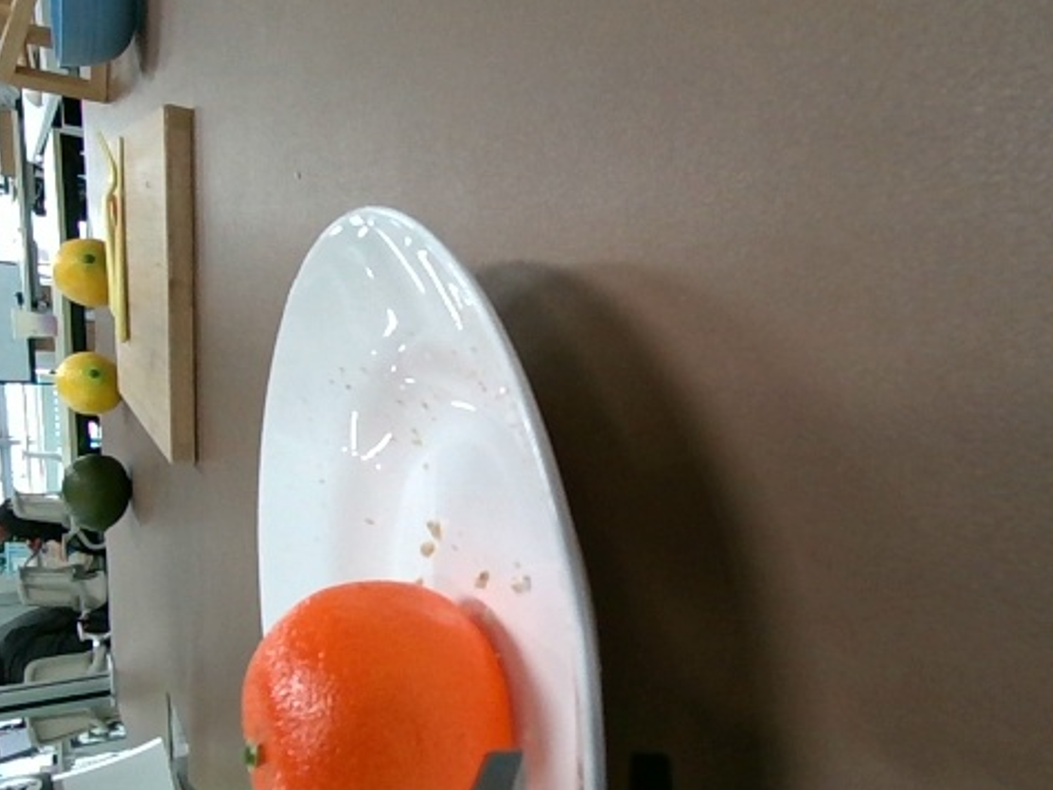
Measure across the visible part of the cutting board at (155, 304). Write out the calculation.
Physical size ≈ 23.3 cm
Edges: (154, 114), (157, 445)
Size in the image = √((157 − 154)² + (445 − 114)²) = 331 px
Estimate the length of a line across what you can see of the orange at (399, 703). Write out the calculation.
Physical size ≈ 6.2 cm
Edges: (251, 775), (496, 656)
Size in the image = √((496 − 251)² + (775 − 656)²) = 272 px
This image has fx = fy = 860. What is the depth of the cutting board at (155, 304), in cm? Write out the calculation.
Distance from the camera = focal length × physical size ÷ size in the image = 860 × 23.3 ÷ 331 = 60.5 cm
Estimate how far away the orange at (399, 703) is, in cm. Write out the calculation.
Distance from the camera = focal length × physical size ÷ size in the image = 860 × 6.2 ÷ 272 = 19.6 cm
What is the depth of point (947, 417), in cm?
12.4
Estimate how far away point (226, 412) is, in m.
0.515
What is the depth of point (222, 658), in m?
0.567
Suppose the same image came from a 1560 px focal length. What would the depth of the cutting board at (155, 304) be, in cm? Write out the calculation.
Distance from the camera = focal length × physical size ÷ size in the image = 1560 × 23.3 ÷ 331 = 109.8 cm
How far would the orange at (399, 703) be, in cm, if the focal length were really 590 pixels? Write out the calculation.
Distance from the camera = focal length × physical size ÷ size in the image = 590 × 6.2 ÷ 272 = 13.4 cm
